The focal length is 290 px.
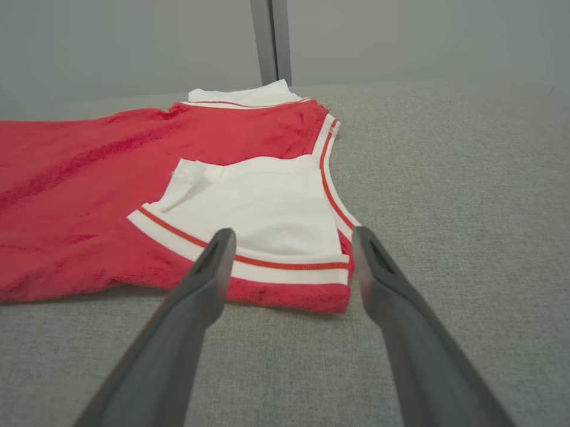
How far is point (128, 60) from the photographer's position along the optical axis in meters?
0.697

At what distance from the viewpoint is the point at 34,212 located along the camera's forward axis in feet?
0.784

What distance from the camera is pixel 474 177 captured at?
23.4cm

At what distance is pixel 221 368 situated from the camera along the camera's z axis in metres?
0.154

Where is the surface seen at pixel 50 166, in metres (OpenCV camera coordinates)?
(-0.228, -0.045, 0.278)

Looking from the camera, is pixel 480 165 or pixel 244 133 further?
pixel 244 133

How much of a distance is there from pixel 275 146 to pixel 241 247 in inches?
4.91

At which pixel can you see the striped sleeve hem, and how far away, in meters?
(282, 272), 0.171 meters

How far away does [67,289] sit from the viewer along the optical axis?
17.8 cm

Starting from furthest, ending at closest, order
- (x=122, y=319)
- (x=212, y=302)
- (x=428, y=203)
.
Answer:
(x=428, y=203), (x=122, y=319), (x=212, y=302)

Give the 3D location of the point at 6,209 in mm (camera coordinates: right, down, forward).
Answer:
(-243, -4, 246)

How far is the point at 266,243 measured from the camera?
0.182 meters

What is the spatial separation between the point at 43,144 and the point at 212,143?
8.11 inches

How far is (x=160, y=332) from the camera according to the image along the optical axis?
0.216ft

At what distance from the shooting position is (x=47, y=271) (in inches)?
7.12

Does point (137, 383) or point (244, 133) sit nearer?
point (137, 383)

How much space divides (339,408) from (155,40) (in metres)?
0.789

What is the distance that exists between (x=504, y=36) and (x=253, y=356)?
2.571 ft
